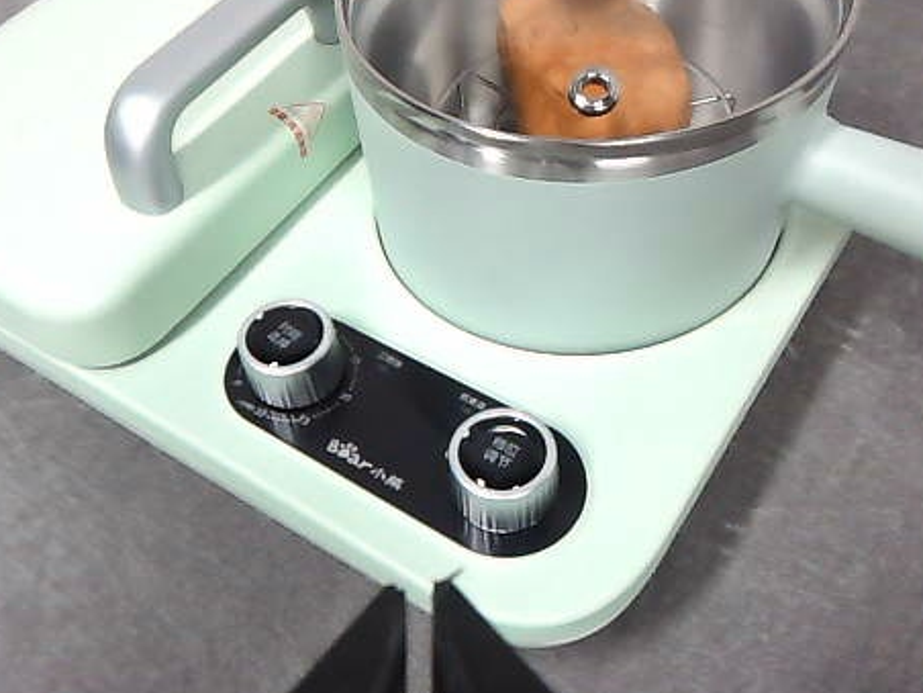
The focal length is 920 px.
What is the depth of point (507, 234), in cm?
27.6
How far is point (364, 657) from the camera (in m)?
0.099
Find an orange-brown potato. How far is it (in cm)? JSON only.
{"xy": [558, 27], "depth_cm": 28.7}
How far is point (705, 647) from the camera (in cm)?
31.2
